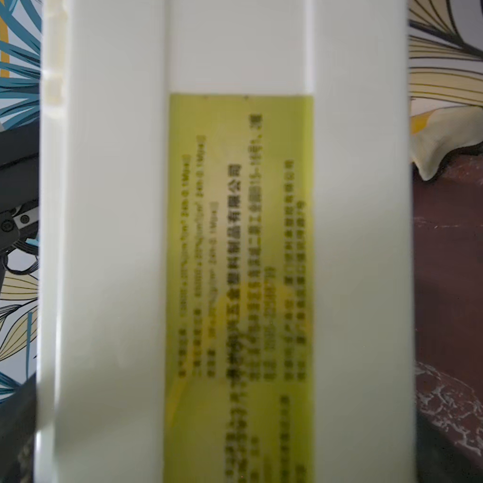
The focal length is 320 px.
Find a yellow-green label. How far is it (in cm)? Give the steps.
Position in the image: (237, 427)
Endpoints: (167, 289), (311, 289)
Span in pixels = 311 - 167 = 144 px
Real span ~ 3.0 cm
Depth = focal length * real span / span in pixels = 320 * 3.0 / 144 = 6.7 cm
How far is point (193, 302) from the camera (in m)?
0.07
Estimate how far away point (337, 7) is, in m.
0.07
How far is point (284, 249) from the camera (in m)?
0.07
